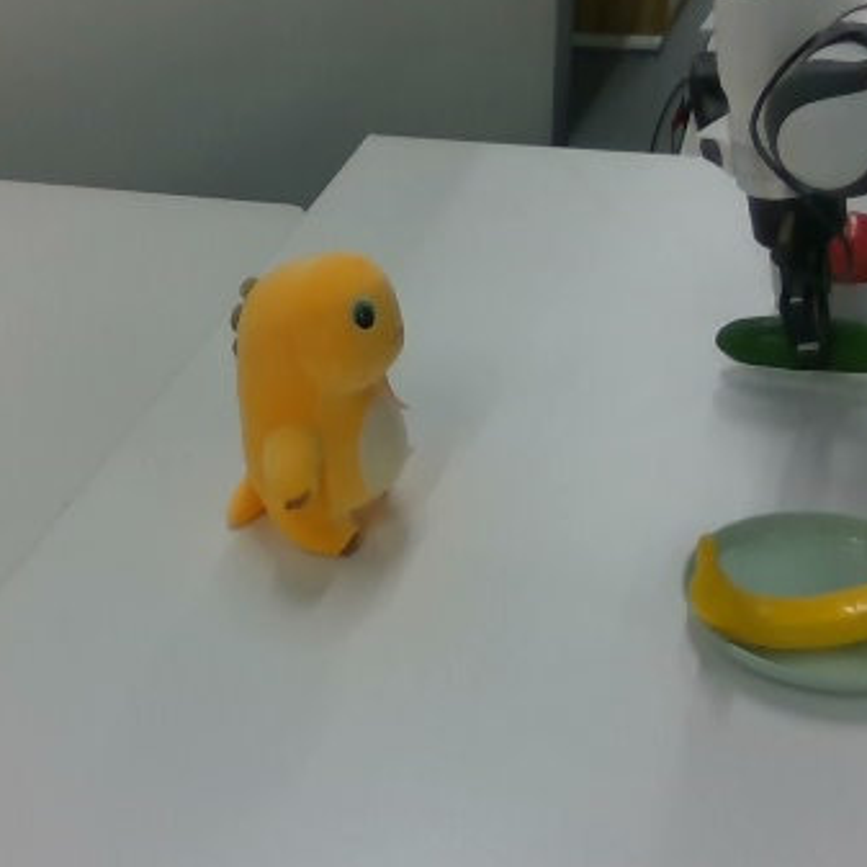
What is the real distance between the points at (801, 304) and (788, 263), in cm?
3.7
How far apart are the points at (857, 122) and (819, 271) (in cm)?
25.5
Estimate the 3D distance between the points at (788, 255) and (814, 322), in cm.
6.0
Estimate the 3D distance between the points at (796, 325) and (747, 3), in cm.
27.8
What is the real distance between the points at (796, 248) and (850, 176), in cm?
18.8
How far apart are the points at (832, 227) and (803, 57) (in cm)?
16.0
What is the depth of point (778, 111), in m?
1.104
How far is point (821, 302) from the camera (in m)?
1.316
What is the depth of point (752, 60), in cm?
116.8
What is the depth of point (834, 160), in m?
1.084
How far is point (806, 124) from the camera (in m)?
1.082
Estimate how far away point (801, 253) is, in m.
1.278
